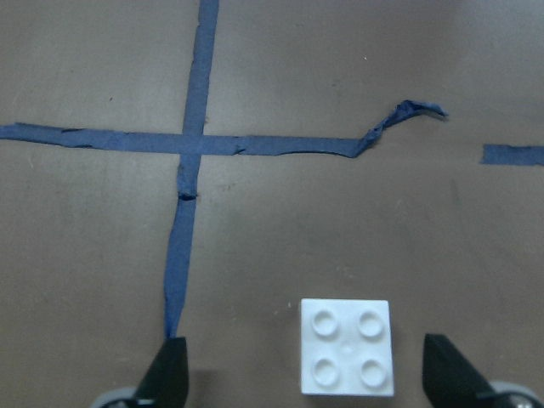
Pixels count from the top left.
please estimate depth for pixel (66, 121)
Report lengths in millimetres. 193 millimeters
Tell me if pixel (88, 104) is beyond 320 millimeters from the camera. Reply YES or NO. NO
Guess how far pixel (488, 257) is from the lens. Report lengths in millimetres. 169 millimeters
How far are pixel (441, 383) and pixel (88, 104) from each other in millimetres? 196 millimeters
Distance from pixel (66, 121) to pixel (488, 257) in millimetres? 206 millimeters
Order pixel (110, 224) and pixel (441, 383) by distance to the camera: which is closest? pixel (441, 383)
